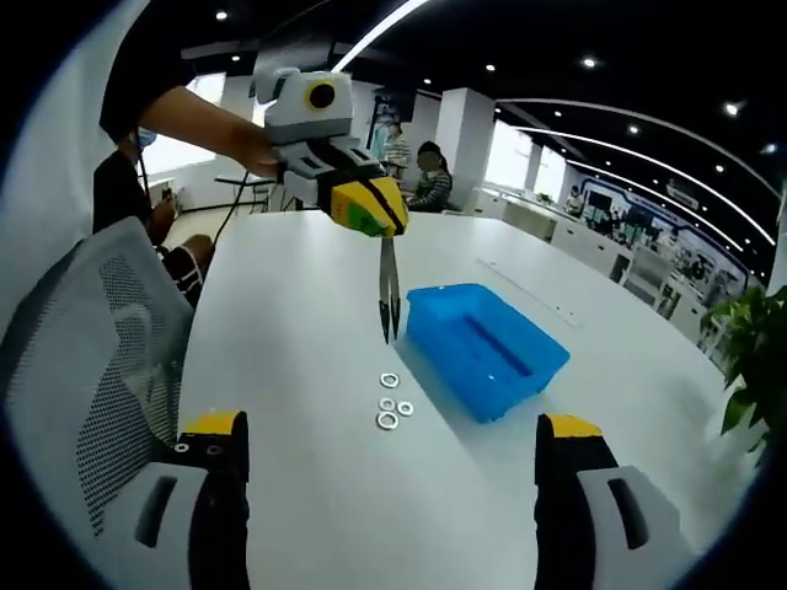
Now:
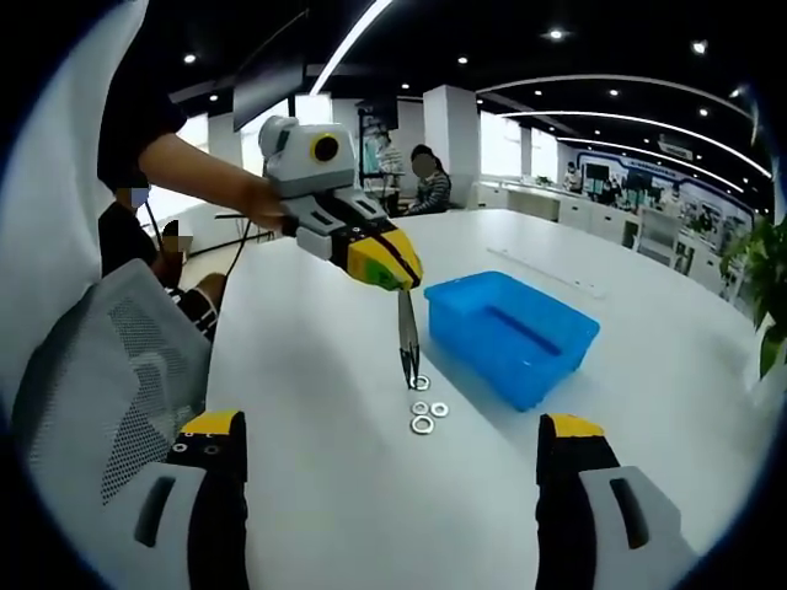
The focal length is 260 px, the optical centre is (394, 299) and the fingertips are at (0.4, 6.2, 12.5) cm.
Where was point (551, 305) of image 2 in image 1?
[526, 326]
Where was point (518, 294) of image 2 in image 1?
[497, 310]
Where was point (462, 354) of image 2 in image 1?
[435, 359]
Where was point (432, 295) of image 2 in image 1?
[414, 298]
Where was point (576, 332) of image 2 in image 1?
[546, 357]
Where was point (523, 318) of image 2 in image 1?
[498, 334]
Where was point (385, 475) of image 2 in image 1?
[347, 463]
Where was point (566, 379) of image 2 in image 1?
[529, 399]
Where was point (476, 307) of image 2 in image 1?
[455, 316]
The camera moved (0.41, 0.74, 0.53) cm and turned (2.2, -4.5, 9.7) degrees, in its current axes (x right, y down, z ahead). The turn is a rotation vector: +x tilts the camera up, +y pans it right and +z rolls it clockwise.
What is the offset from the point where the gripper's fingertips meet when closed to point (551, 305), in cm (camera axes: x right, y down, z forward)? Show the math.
Match in image 1: (526, 326)
Lens distortion: too large to triangulate
Depth by eye: about 25.6 cm
Right of the camera: about 17.8 cm
Down from the camera: about 0.6 cm
Offset = (right, down, depth) - fingertips = (17.8, 0.6, 25.6) - (0.4, 6.2, 12.5) = (17.4, -5.6, 13.1) cm
Between the fingers? no
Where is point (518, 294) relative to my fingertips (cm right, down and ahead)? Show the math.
Match in image 1: (497, 310)
Lens distortion: small
With the camera's turn undone = (497, 310) rotated by (-2.2, 4.5, -9.7) degrees = (523, 301)
Shift in y = 301 - 294 = 7 px, too small to triangulate
Depth by eye: about 30.0 cm
Right of the camera: about 15.5 cm
Down from the camera: about -0.7 cm
Offset = (right, down, depth) - fingertips = (15.5, -0.7, 30.0) - (0.4, 6.2, 12.5) = (15.1, -6.9, 17.5) cm
Between the fingers? no
